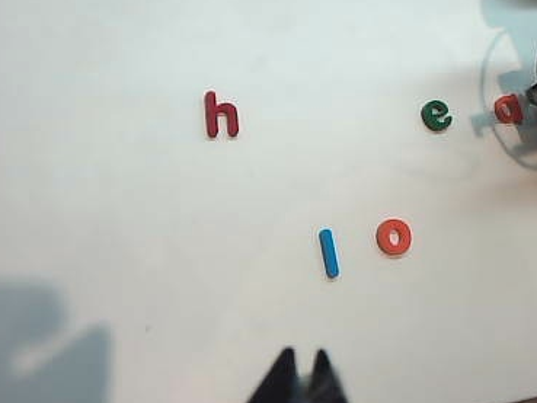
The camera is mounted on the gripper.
Estimate how much forward motion is left before the fingertips draw even with the blue bar located at [331, 261]. I need it in m. Digits only. 0.268
